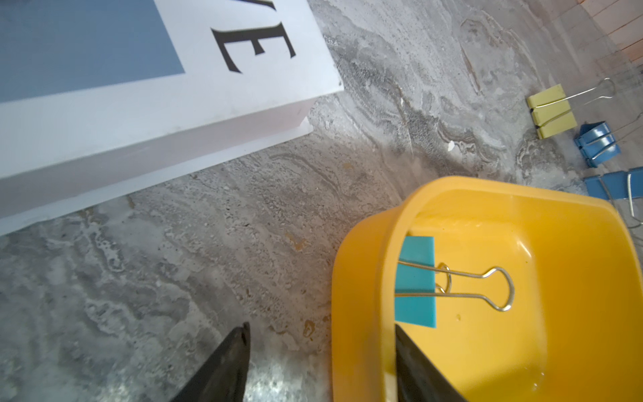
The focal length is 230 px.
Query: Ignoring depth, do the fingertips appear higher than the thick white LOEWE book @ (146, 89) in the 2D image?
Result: No.
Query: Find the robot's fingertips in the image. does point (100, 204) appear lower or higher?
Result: Higher.
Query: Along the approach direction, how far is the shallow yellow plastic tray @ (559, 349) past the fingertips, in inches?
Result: 2.2in.
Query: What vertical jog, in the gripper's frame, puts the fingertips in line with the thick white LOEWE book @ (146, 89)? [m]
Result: 0.086m up.
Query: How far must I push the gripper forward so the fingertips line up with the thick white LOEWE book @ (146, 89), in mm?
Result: 21mm.
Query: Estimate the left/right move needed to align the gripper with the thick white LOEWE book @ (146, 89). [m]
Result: 0.058m to the left.
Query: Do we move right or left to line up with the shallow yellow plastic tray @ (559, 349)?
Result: Right.
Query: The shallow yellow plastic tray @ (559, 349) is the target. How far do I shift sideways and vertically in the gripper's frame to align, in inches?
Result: 8.2in to the right / 4.1in down.
